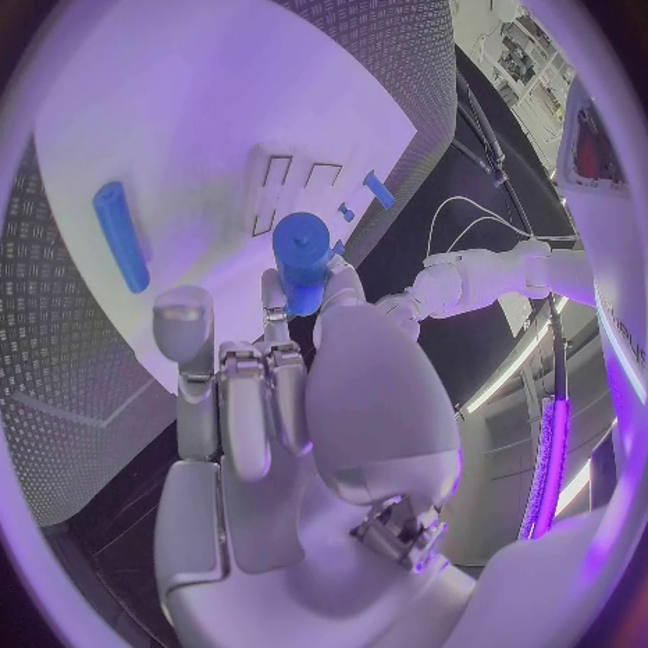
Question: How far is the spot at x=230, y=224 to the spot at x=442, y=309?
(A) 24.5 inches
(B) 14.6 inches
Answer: B

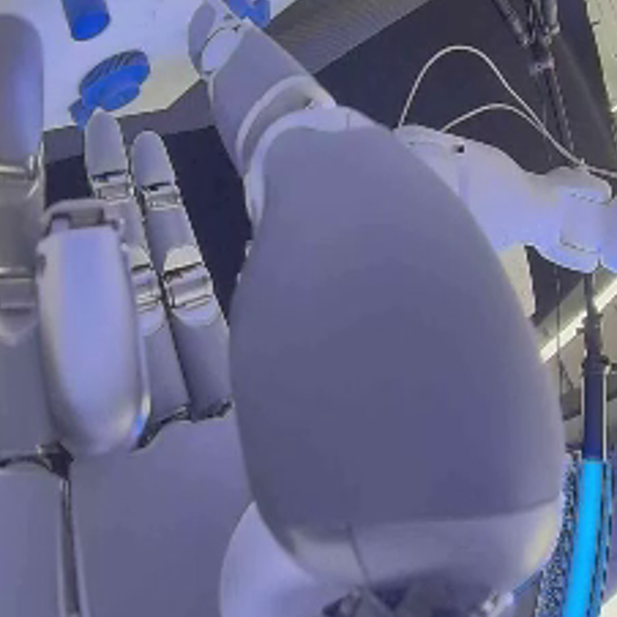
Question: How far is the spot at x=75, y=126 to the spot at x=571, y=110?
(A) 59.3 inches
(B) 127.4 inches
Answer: A

